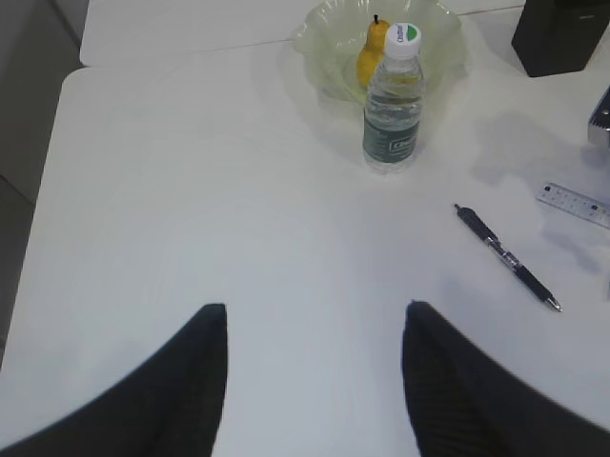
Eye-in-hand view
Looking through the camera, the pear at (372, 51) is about 58.1 centimeters away.
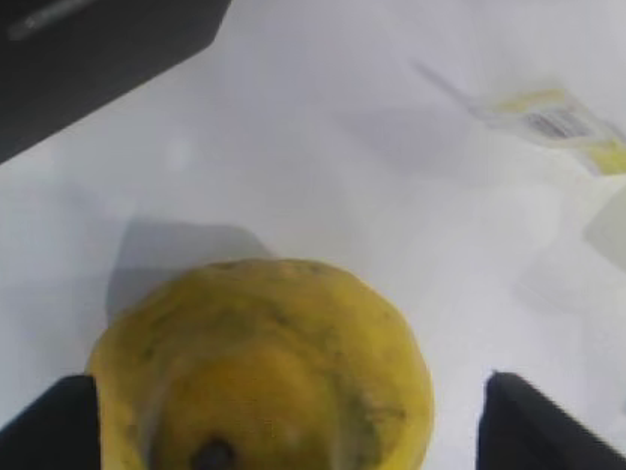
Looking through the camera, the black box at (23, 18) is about 9.5 centimeters away.
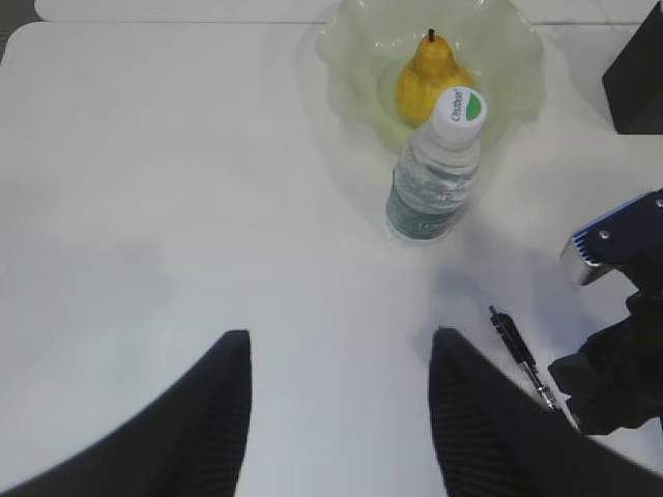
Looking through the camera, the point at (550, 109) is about 52.6 centimeters away.
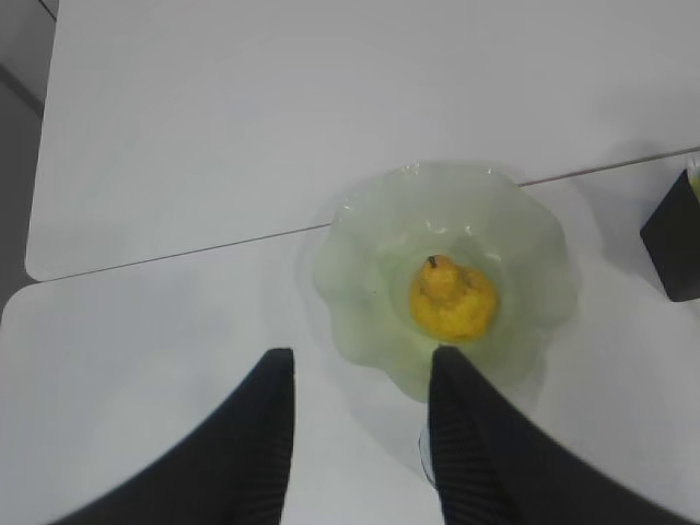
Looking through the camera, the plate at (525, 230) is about 48.4 centimeters away.
